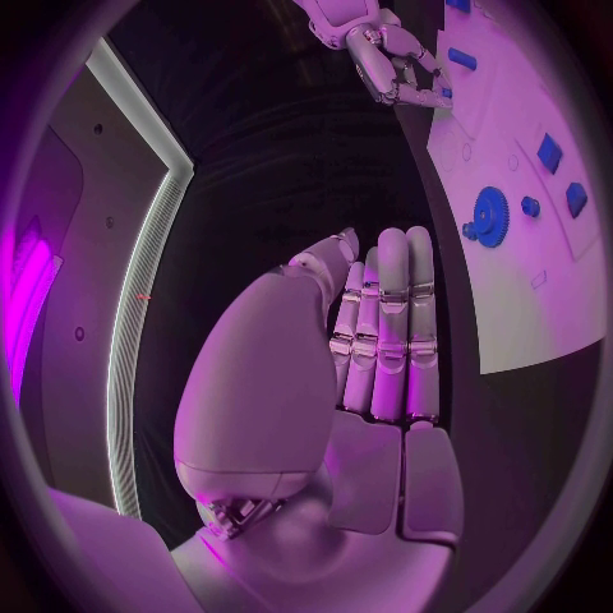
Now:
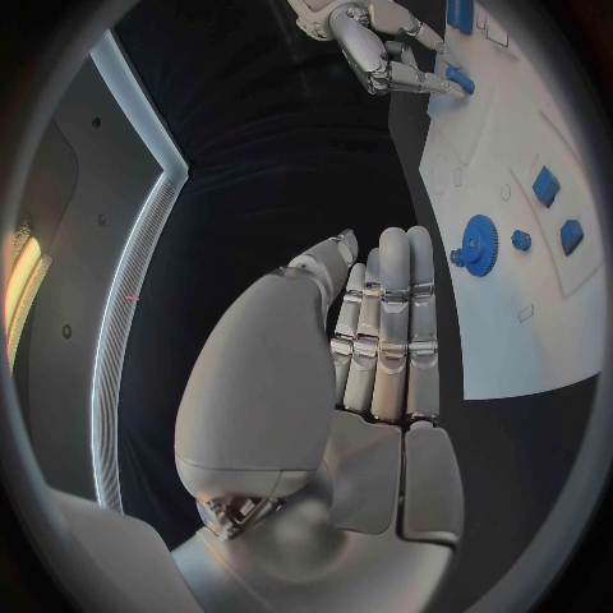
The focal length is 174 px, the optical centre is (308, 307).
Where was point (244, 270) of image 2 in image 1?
[255, 259]
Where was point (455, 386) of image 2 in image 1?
[471, 361]
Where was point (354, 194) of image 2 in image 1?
[362, 178]
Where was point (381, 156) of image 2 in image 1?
[387, 139]
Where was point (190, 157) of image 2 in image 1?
[195, 154]
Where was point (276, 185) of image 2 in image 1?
[283, 174]
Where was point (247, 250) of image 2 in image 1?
[256, 240]
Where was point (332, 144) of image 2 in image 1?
[337, 130]
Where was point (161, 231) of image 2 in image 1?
[170, 229]
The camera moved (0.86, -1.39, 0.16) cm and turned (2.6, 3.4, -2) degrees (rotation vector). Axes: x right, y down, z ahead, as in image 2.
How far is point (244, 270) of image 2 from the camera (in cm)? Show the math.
In image 1: (255, 259)
Lens distortion: too large to triangulate
Depth ≈ 82.5 cm
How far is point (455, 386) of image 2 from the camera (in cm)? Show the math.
In image 1: (471, 361)
Lens distortion: too large to triangulate
Depth ≈ 20.4 cm
